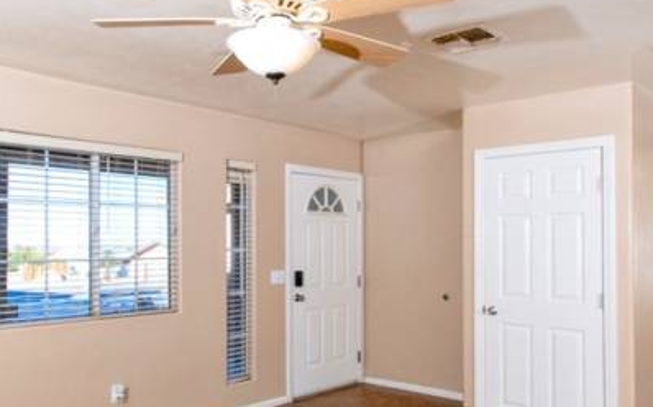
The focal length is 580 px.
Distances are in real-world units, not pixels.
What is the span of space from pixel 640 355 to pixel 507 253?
1.03 metres

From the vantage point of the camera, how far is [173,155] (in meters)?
4.19

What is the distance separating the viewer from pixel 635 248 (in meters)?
3.79

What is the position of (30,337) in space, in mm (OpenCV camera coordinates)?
(-1830, 826, 3398)

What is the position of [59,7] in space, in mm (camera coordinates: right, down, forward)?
(-1185, -864, 2511)

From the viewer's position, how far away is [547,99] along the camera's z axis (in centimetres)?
408

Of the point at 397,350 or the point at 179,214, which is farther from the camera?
the point at 397,350

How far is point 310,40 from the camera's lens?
77.8 inches

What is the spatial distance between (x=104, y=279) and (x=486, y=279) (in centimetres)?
274

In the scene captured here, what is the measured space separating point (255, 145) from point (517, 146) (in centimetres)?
204

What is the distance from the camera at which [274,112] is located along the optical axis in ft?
15.2

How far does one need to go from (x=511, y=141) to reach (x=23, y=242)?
11.0 feet

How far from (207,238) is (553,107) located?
2654mm

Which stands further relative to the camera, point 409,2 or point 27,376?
point 27,376

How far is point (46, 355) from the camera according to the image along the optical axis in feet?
11.4

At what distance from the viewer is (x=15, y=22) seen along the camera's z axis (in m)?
2.67

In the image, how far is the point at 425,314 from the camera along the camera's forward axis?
17.7ft

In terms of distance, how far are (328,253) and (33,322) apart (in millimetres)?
2710

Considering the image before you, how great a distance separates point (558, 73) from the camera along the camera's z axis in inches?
140

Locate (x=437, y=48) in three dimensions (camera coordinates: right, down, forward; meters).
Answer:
(0.56, -0.80, 3.09)

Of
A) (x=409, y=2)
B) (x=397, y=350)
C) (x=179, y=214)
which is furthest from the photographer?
(x=397, y=350)

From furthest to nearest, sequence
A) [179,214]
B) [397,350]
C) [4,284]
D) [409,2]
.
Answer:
[397,350] > [179,214] > [4,284] > [409,2]

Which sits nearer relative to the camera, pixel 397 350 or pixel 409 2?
pixel 409 2
